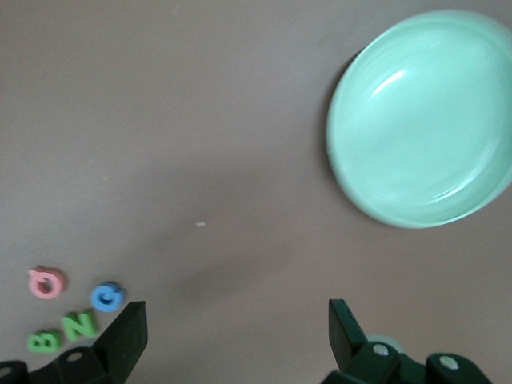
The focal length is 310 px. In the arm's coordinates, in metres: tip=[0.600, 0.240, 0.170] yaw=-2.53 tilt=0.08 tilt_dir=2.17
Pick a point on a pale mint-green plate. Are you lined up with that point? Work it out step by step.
Pale mint-green plate: at (420, 118)
Where the gripper would land: (246, 218)
Error right in the picture ≈ 0.178 m
Error up in the picture ≈ 0.104 m
Picture right, in the arm's axes = (cos(yaw), sin(yaw)) = (cos(-2.53), sin(-2.53)) = (-0.819, -0.574)
Picture up, in the arm's axes = (-sin(yaw), cos(yaw)) = (0.574, -0.819)
Move = error right × picture right + error up × picture up = 0.178 × (-0.819, -0.574) + 0.104 × (0.574, -0.819) = (-0.086, -0.187) m
Target = tip + move = (0.600, 0.240) + (-0.086, -0.187) = (0.514, 0.053) m
Distance to move = √((-0.086)² + (-0.187)²) = 0.206 m
Lined up (within 0.02 m)? 0.206 ≥ 0.02, so no
